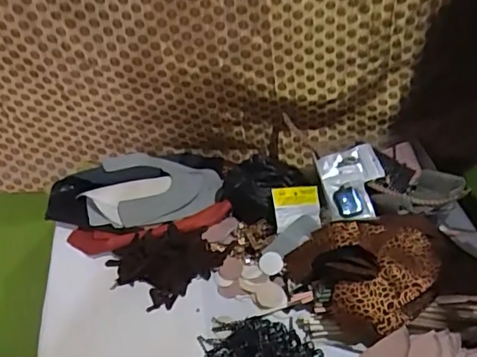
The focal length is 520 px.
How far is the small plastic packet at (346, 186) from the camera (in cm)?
86.7
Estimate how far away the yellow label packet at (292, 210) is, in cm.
81.8
